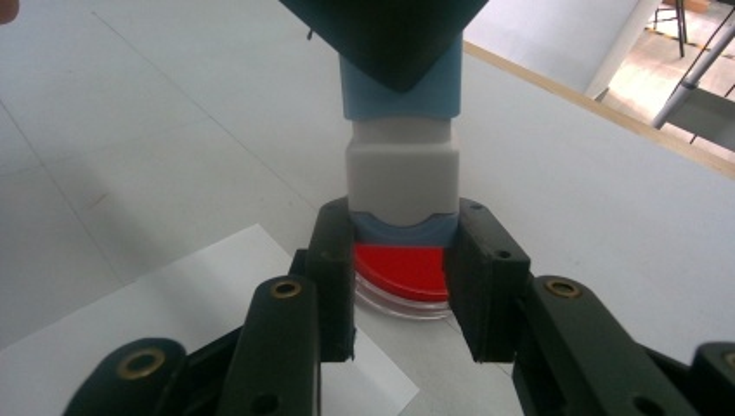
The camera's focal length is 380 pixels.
lens-to-paper sheet near (x=175, y=304) distance ... 0.148 m
the spot at (x=678, y=58) to the spot at (x=630, y=248) straight line ... 3.708 m
the spot at (x=21, y=285) observed depth ... 0.143 m
camera-nearest of the spot at (x=201, y=84) and the spot at (x=642, y=253) ... The spot at (x=642, y=253)
d(the spot at (x=21, y=285), the paper sheet near (x=175, y=304)) ... 0.057 m
measured depth of the spot at (x=77, y=240) ... 0.161 m
